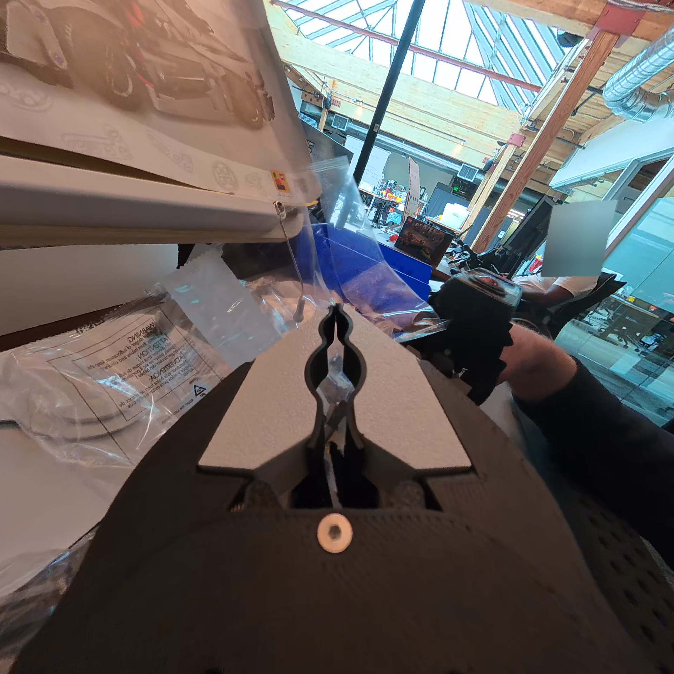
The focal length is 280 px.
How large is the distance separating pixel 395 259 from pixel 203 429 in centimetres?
70.2

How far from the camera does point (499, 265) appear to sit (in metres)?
1.873

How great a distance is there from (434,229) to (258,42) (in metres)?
1.596

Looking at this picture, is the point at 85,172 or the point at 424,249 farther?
the point at 424,249

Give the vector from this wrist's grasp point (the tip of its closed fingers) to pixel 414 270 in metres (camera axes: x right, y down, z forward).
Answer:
(0.194, -0.152, 0.559)

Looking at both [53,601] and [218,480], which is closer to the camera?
[218,480]

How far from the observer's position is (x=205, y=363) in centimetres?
27.8

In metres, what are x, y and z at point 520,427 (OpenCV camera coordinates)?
(0.271, 0.134, 0.418)

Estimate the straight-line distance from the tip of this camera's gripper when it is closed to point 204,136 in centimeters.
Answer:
13.6

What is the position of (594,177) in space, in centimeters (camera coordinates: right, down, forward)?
(435.2, -269.7, 477.9)

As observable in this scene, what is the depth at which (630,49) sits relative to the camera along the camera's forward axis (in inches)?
112.93

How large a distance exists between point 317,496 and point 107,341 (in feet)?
0.810

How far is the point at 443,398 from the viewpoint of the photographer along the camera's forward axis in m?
0.081

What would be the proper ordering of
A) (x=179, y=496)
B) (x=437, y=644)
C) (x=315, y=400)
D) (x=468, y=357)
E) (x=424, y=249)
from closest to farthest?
(x=437, y=644) → (x=179, y=496) → (x=315, y=400) → (x=468, y=357) → (x=424, y=249)

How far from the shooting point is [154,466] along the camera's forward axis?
64 mm

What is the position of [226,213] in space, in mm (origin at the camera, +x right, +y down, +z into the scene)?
(-65, -73, 168)

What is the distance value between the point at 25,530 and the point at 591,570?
0.389m

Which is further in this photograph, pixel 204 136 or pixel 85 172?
pixel 204 136

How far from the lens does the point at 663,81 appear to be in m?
3.222

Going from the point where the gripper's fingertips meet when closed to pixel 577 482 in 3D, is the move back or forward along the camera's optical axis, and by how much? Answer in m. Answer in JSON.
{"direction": "forward", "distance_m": 0.171}

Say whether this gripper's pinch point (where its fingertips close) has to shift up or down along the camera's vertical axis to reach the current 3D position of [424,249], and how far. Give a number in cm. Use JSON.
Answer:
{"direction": "up", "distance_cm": 51.0}

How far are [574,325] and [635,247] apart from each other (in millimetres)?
1163

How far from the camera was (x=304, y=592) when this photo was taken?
0.140ft

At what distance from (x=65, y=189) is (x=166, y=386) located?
0.184 metres

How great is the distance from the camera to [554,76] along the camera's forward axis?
392.9cm

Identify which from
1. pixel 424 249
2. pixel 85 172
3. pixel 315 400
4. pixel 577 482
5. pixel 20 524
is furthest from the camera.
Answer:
pixel 424 249

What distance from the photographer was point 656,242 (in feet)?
10.583
